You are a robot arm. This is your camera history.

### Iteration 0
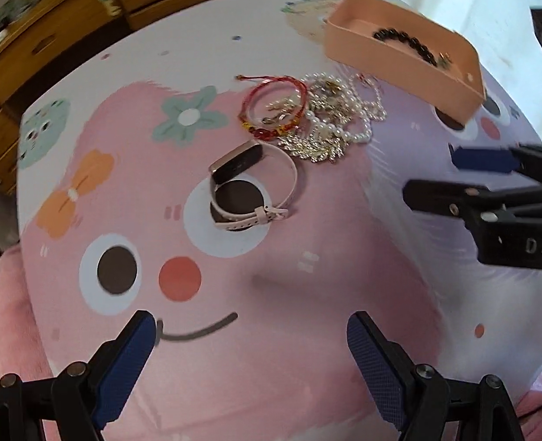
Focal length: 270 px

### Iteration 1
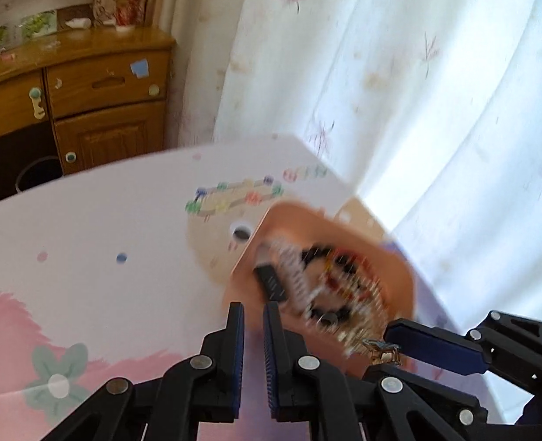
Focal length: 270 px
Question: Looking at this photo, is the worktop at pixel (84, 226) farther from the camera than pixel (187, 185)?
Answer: No

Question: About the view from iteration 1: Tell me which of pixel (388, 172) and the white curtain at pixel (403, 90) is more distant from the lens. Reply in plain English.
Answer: I think pixel (388, 172).

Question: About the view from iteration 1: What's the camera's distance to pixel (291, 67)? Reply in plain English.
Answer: It's about 0.415 meters away.

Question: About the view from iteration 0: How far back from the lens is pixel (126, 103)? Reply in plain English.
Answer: About 0.248 meters.

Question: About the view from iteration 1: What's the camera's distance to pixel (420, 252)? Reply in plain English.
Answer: I'd estimate 0.336 meters.

